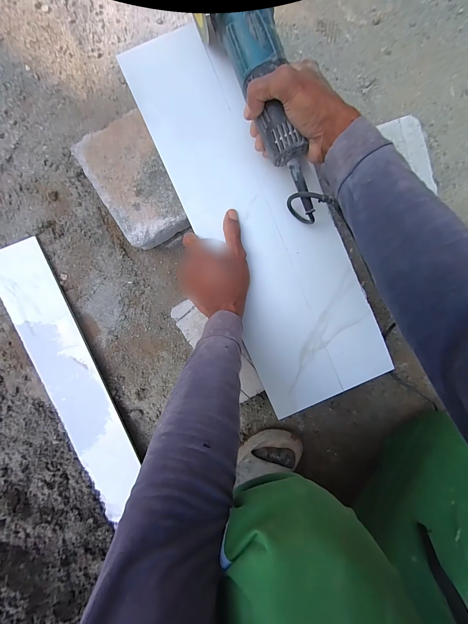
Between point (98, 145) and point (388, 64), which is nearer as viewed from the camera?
point (98, 145)

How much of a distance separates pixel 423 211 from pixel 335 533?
0.918 ft

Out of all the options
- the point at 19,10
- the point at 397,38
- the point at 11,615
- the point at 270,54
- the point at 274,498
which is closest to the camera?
the point at 274,498

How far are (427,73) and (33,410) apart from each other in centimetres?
97.0

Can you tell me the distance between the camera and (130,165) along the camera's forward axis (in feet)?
1.364

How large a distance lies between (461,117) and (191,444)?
744 millimetres

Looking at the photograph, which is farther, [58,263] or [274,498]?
[58,263]

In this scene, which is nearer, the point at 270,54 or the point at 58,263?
the point at 270,54

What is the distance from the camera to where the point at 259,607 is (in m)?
0.167

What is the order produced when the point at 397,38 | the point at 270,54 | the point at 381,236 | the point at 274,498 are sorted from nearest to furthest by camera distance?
1. the point at 274,498
2. the point at 381,236
3. the point at 270,54
4. the point at 397,38

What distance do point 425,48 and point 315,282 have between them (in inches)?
19.67

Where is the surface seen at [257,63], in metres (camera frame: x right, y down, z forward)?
(0.028, -0.293, 0.322)

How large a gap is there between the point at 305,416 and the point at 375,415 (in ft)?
0.489

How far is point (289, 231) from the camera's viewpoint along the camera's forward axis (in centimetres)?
42.8

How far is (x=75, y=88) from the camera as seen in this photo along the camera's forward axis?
46.7 cm

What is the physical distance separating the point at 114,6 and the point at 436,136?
622 millimetres

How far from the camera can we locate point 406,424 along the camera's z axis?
1.856ft

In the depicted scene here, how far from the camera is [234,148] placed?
41.4 centimetres

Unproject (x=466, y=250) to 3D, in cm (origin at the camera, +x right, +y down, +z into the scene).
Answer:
(20.3, -5.3, 23.8)

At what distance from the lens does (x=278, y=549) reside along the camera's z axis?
178mm

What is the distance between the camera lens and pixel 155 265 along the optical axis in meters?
0.503

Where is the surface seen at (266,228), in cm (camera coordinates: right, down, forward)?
(5.1, -13.0, 42.6)

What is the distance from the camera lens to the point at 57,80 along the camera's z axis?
465 millimetres
